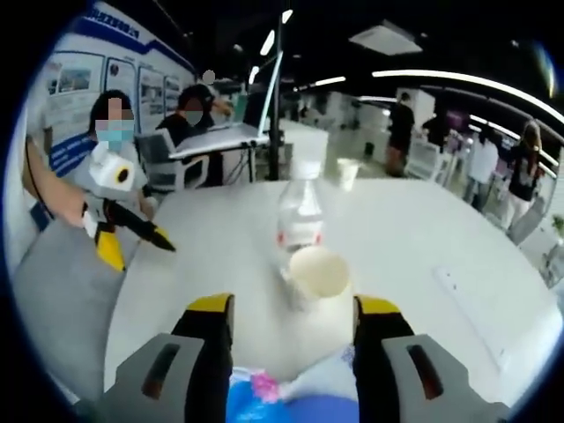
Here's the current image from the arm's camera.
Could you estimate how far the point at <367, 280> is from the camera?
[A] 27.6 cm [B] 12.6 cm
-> [A]
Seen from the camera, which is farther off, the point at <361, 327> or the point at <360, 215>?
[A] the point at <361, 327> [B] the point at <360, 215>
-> [B]
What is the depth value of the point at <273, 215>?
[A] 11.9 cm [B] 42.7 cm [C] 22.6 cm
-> [B]
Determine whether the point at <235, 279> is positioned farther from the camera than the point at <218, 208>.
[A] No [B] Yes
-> [A]
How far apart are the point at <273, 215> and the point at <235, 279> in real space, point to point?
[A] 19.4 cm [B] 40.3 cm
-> [A]
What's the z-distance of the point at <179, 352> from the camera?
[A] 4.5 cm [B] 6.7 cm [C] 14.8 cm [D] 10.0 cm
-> [A]
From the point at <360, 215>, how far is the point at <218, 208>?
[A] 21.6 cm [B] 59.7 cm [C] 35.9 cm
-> [C]
